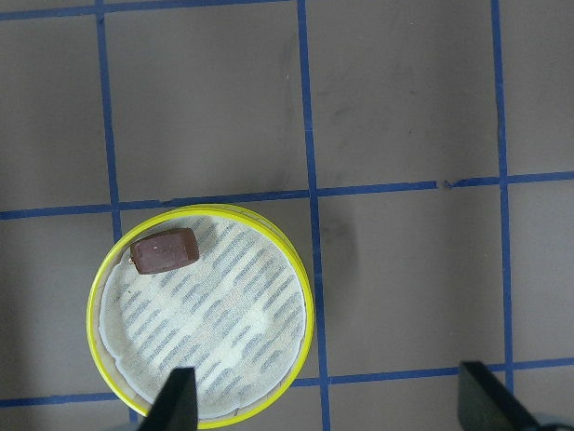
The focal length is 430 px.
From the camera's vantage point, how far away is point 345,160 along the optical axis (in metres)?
0.530

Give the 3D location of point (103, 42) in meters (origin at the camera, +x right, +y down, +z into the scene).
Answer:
(-0.221, -0.209, 0.521)

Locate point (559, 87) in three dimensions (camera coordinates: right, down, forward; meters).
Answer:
(0.338, -0.159, 0.522)

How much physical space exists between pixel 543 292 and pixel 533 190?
13.1 cm

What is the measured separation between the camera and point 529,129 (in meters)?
0.526

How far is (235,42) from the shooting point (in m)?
0.521

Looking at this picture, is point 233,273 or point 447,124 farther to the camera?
point 447,124

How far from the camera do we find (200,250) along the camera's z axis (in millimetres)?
452

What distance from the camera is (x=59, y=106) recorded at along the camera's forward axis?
52.7 cm

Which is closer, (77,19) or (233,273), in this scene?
(233,273)

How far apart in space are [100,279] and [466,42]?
49.6cm

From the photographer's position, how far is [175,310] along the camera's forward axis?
0.456 meters

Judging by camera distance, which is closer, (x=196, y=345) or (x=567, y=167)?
(x=196, y=345)

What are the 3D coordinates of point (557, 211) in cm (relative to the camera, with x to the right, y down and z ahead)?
(34.0, -0.5, 53.2)

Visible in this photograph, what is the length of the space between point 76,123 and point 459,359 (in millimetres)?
562

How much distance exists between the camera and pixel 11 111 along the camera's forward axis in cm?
52.7

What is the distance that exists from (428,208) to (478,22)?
234 mm

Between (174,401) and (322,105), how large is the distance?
1.480ft

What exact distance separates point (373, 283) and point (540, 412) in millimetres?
279

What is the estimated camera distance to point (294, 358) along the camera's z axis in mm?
441

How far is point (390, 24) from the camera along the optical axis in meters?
0.518
